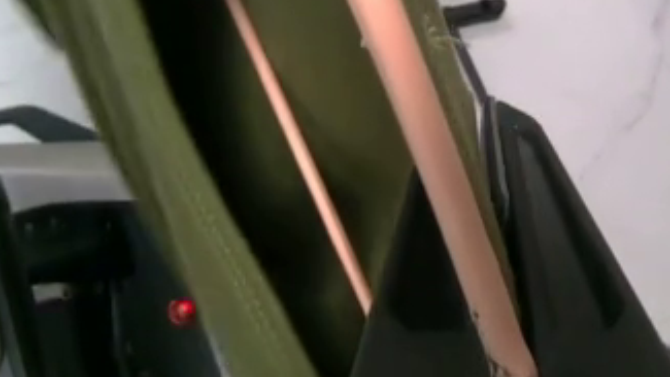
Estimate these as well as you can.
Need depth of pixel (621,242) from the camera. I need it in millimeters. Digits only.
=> 1185
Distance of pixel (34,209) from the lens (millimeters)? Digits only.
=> 786
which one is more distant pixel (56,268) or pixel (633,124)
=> pixel (633,124)
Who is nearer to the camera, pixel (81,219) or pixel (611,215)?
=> pixel (81,219)
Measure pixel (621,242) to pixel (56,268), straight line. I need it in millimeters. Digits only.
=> 924
